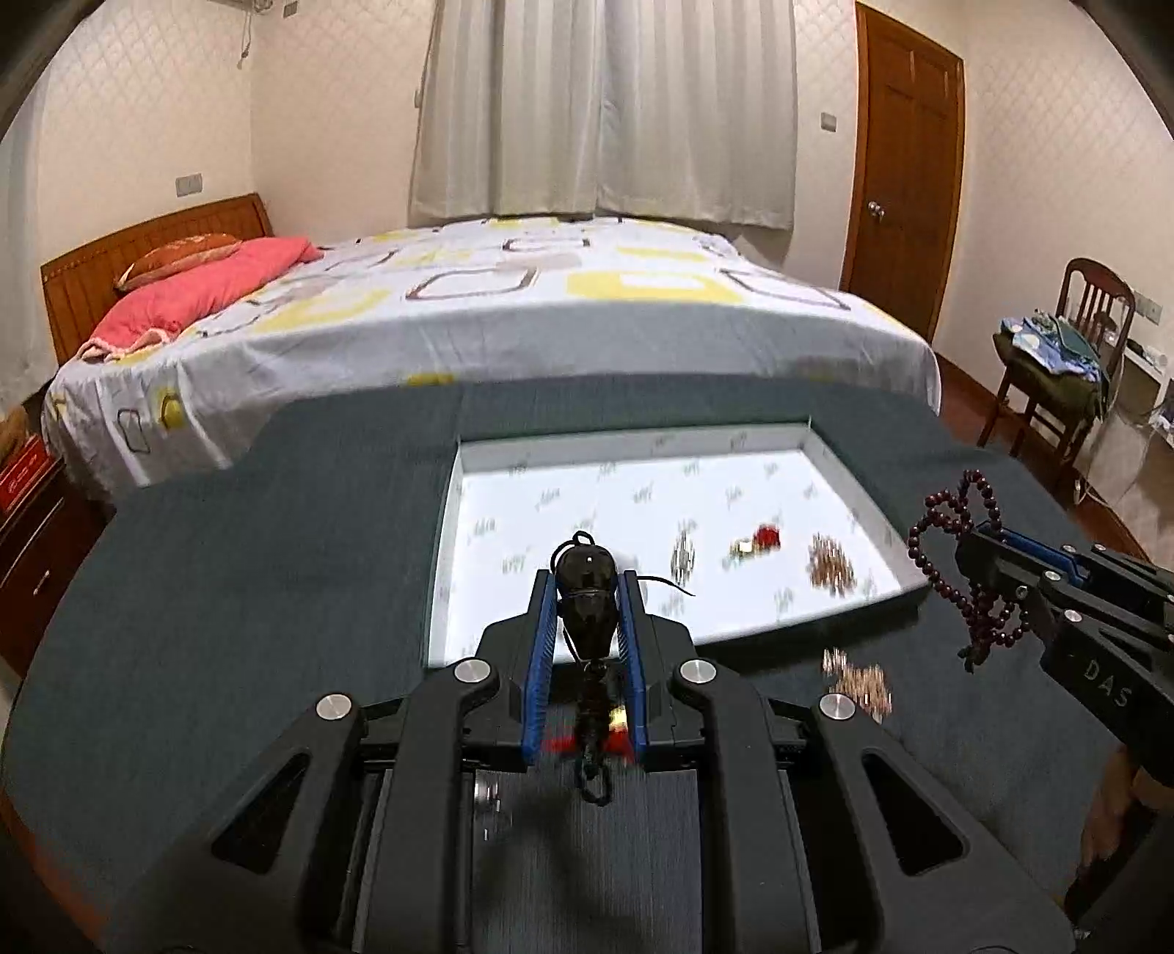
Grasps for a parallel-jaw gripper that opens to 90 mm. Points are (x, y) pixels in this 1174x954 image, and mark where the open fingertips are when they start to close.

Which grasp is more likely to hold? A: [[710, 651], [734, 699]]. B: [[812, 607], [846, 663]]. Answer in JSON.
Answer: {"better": "B", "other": "off_balance"}

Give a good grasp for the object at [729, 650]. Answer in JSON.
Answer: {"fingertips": [[809, 605], [841, 666]]}

